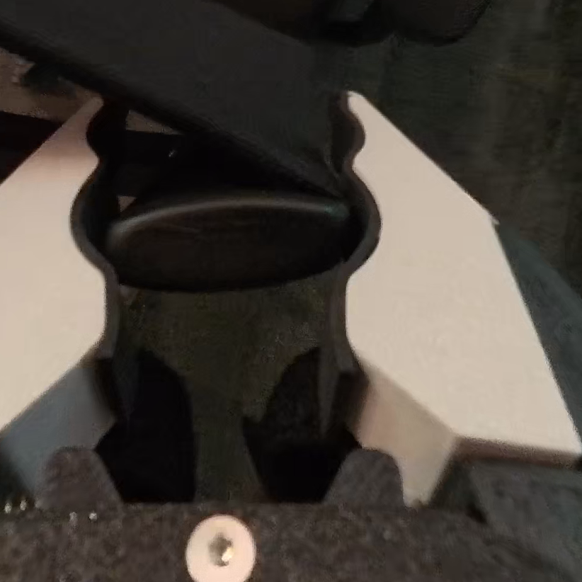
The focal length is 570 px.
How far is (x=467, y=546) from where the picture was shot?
59 millimetres

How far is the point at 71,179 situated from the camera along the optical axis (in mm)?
97

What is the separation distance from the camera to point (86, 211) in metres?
0.09

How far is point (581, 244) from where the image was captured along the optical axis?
1.18m

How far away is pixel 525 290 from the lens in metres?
0.09

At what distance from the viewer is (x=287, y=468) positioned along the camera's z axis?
1.779 ft

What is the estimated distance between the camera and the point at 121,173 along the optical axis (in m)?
0.12
